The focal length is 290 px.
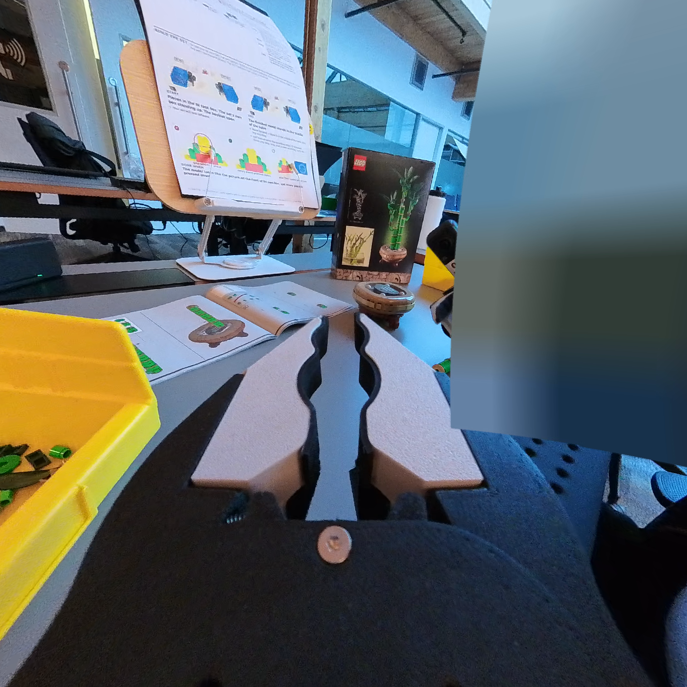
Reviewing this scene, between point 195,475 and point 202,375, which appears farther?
point 202,375

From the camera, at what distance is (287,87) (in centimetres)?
57.3

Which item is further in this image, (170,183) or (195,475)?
(170,183)

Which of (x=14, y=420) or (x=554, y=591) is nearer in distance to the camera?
(x=554, y=591)

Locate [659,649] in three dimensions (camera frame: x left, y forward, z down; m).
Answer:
(-0.248, 0.226, 0.240)

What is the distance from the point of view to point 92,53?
9.631 feet

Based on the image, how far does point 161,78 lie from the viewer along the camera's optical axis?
1.434 ft

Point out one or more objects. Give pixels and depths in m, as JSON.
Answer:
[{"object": "stand", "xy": [146, 129], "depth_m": 0.435}, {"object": "open instruction booklet", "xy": [230, 320], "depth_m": 0.411}, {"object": "black perforated chair seat", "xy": [550, 468], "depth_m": 0.226}, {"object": "upright set box", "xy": [383, 215], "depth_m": 0.635}]

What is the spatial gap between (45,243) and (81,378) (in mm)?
432

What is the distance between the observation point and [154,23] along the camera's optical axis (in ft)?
1.400

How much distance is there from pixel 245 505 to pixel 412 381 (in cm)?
5.7

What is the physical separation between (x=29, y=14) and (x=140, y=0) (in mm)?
4138

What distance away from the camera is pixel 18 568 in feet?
0.375

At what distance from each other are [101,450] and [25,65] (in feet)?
15.241

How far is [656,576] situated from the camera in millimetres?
280

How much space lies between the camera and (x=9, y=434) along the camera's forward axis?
0.198 m

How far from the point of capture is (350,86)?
4.674 m

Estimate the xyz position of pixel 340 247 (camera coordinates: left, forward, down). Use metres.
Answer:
(0.008, 0.648, -0.217)
